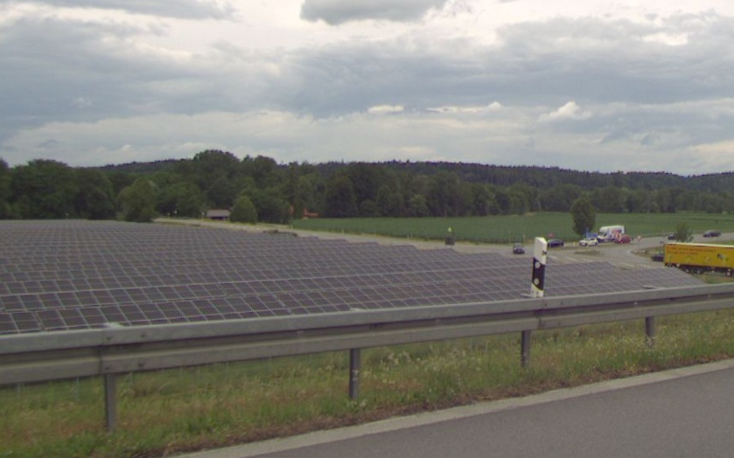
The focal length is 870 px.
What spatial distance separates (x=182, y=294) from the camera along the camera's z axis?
6735cm

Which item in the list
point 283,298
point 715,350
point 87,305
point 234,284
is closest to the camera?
point 715,350

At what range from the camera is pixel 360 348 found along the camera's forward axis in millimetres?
7604

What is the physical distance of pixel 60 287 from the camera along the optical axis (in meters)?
72.2

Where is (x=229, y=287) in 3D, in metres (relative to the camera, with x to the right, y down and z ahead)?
(-10.35, 4.40, 69.83)

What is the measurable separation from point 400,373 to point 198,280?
3213 cm

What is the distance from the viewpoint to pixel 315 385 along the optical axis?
156 feet

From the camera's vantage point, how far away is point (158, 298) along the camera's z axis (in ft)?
217

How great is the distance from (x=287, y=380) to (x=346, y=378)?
323 cm

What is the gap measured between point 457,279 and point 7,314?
3296 cm

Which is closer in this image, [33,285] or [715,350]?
[715,350]

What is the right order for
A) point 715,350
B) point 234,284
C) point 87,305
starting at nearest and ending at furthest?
point 715,350
point 87,305
point 234,284

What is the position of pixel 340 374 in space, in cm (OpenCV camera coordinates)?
(-133, 806, 5097)

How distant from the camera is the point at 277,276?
81.8 m

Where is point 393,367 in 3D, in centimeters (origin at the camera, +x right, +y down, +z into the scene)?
(172, 798, 5237)

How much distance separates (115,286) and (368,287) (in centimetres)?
1818

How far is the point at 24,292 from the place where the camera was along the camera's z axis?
208 ft

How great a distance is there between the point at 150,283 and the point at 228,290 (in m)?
9.56

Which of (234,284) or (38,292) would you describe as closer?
(38,292)

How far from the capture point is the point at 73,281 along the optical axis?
7356cm

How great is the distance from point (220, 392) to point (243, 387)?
4.20 feet

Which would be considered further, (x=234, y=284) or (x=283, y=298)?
(x=234, y=284)

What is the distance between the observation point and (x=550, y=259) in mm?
8262
